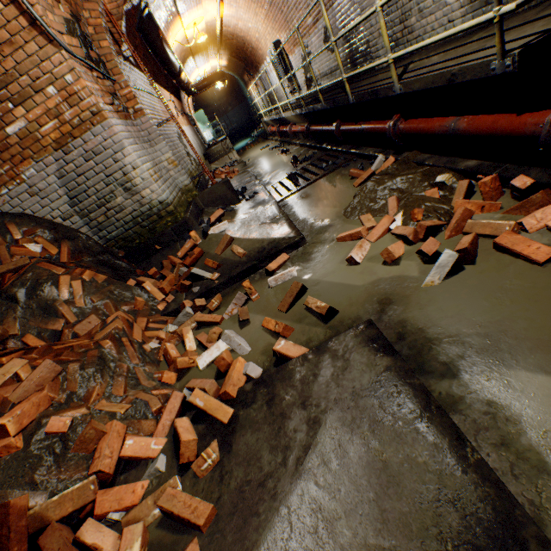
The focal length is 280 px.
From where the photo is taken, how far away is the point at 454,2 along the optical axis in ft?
11.5

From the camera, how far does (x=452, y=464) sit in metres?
1.07

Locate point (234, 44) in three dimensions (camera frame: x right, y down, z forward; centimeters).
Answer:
(-197, -1114, 1328)

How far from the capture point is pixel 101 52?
4258mm

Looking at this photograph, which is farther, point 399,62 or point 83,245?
point 399,62

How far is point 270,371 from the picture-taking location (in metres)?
1.88

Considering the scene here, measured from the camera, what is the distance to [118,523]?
1.50 m

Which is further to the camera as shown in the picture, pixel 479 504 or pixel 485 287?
pixel 485 287

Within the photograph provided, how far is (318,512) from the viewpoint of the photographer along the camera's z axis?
110 centimetres

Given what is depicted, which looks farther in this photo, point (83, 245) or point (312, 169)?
point (312, 169)

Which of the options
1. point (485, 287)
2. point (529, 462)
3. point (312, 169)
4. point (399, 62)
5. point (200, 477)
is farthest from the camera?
point (312, 169)

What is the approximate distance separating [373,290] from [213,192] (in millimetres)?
4218

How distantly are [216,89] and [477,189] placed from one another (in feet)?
90.4

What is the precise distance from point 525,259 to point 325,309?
1320mm

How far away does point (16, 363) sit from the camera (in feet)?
7.09

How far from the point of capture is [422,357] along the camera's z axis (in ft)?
5.23

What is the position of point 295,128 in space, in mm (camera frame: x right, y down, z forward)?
(610, -4425, 8305)

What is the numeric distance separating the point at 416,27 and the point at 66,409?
640 centimetres

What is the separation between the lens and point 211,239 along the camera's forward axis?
4.15 meters

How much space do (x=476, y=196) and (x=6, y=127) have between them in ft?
17.6

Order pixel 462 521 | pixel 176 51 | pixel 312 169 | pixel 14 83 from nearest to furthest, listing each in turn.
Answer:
pixel 462 521 → pixel 14 83 → pixel 312 169 → pixel 176 51

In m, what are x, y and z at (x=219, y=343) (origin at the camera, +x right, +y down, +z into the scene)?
(-0.50, 0.61, 2.47)

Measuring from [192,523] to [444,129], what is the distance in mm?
3686
